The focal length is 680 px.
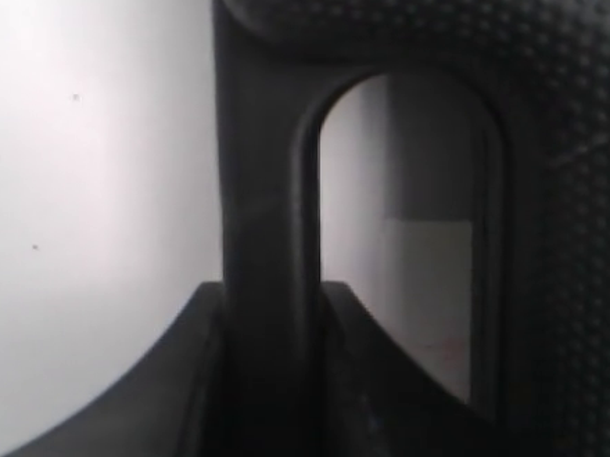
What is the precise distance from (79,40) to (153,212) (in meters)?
0.04

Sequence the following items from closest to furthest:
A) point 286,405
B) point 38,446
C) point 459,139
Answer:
point 38,446
point 286,405
point 459,139

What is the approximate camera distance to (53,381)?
0.14 m

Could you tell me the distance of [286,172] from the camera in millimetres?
90

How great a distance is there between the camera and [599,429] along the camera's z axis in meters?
0.08

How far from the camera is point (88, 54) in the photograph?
132mm

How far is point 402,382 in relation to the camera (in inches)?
3.35

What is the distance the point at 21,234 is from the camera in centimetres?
13.9

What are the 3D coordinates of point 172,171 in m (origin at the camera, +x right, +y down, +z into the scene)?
(-0.026, -0.011, 0.134)

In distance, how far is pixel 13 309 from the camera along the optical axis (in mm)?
142

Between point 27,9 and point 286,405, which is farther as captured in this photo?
point 27,9

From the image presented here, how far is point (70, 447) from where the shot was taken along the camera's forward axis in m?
0.07

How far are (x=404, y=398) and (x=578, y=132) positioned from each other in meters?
0.04

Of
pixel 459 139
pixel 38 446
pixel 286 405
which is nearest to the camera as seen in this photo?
pixel 38 446

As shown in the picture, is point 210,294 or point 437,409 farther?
point 210,294

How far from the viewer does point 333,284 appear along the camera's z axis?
11.8 cm

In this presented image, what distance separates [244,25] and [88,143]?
67mm

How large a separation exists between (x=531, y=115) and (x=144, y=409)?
0.174 feet

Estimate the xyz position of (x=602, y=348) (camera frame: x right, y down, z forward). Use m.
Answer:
(0.031, 0.013, 0.077)

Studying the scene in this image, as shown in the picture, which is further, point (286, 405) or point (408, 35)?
point (286, 405)

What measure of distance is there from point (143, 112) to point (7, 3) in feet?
0.12

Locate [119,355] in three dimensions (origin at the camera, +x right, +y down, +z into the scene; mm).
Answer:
(-38, 26, 142)

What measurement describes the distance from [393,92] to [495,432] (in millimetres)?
70
